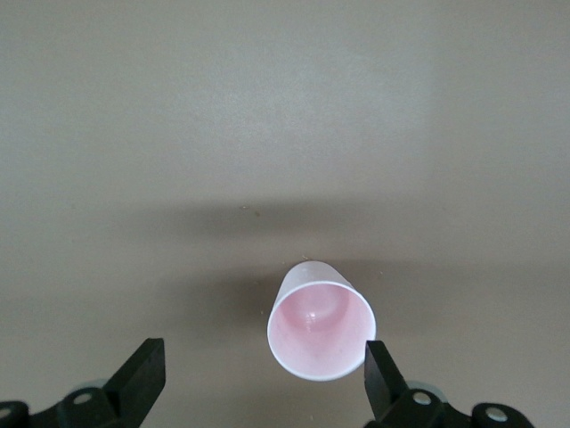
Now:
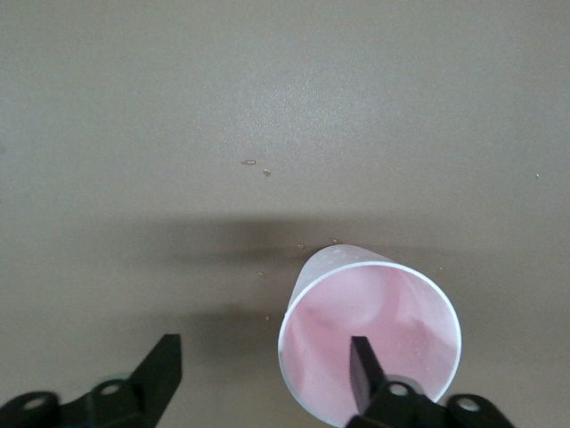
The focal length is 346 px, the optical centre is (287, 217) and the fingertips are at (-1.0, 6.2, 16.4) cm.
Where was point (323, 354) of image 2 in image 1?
[299, 336]
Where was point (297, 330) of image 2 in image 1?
[282, 319]
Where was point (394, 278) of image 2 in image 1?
[345, 294]
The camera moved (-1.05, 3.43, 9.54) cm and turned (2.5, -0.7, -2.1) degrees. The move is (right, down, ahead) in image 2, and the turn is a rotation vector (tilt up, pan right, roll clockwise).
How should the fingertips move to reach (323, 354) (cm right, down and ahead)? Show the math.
Match in image 1: (299, 336)
Lens distortion: small
With the camera's turn undone = (299, 336) rotated by (-2.5, 0.7, 2.1) degrees = (299, 354)
Parallax in x = 299 - 323 = -24 px
Pixels from centre = 299 - 287 = 12 px
Depth = (focal length * move right - pixels from centre * move ahead) / parallax = (346 * (-1.05) - 12 * 9.54) / (-24) = (-363.3 - 114.48) / (-24) = -477.78 / (-24) = 19.9 cm
Right of the camera = (x - centre x) * depth / focal length = (323 - 287) * 19.9 / 346 = 2.1 cm
Down from the camera = (y - centre y) * depth / focal length = (354 - 217) * 19.9 / 346 = 7.9 cm
From the fingertips = (right, down, depth) - fingertips = (2.1, 7.9, 19.9) - (-1.0, 6.2, 16.4) = (3.1, 1.7, 3.5) cm
Between the fingers? no
